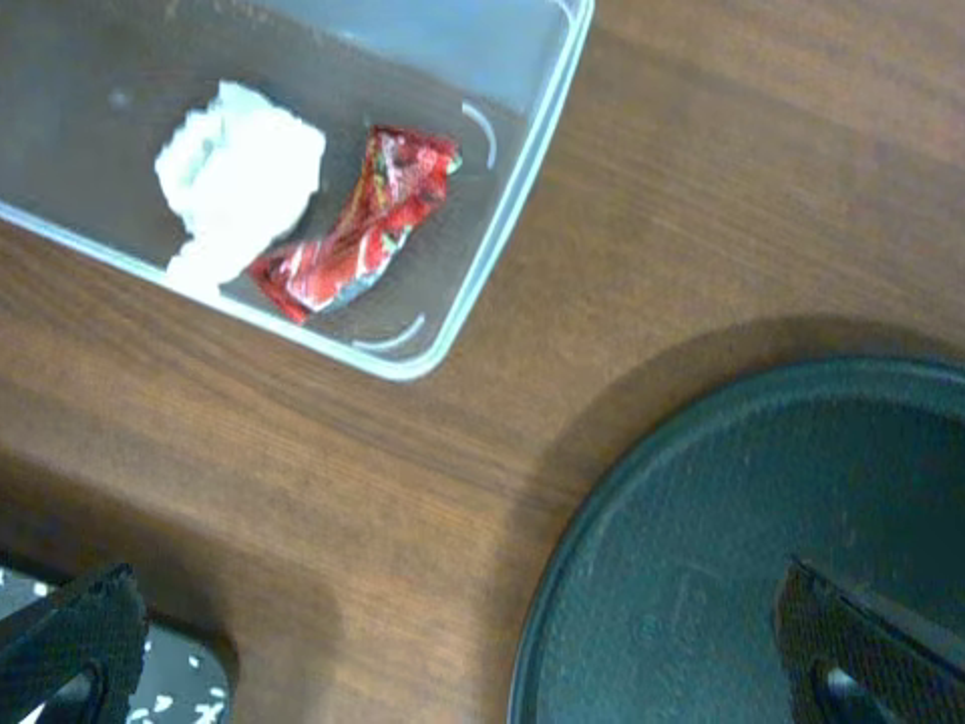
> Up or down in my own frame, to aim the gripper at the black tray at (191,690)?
Shift down.
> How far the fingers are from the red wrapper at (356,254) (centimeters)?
I estimate 22.3 cm.
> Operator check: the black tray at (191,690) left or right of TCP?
Hmm, left.
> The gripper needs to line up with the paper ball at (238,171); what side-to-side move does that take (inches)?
Estimate: 4.2 in to the left.
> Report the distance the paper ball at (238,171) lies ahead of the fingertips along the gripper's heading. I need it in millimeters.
That'd be 245 mm.
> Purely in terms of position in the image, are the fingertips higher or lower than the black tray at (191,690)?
The fingertips are higher in the image.
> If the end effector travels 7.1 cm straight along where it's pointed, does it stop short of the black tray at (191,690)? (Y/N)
Y
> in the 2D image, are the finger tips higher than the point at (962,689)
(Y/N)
Y.
